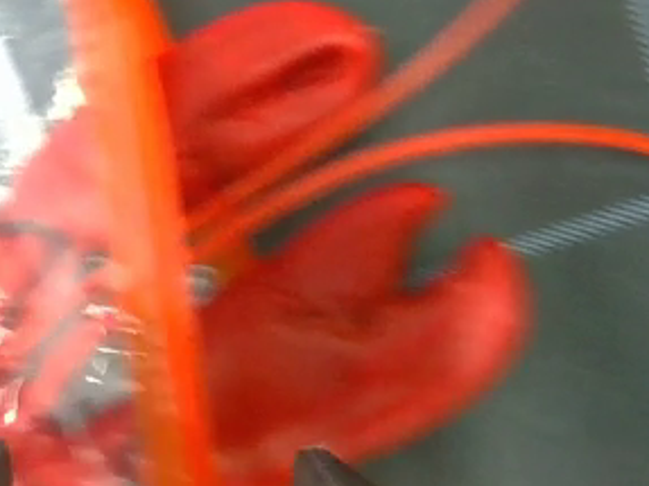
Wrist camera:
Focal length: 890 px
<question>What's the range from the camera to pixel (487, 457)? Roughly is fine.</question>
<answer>Looks like 185 mm.</answer>
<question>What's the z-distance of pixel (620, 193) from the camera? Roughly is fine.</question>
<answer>That's 179 mm.</answer>
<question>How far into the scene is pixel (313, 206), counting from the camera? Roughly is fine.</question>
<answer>It's 192 mm away.</answer>
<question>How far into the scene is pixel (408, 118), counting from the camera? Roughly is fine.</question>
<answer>Close to 189 mm.</answer>
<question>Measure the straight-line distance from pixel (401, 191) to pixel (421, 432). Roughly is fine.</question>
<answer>approx 50 mm</answer>
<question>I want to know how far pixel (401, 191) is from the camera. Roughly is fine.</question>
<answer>Somewhere near 185 mm.</answer>
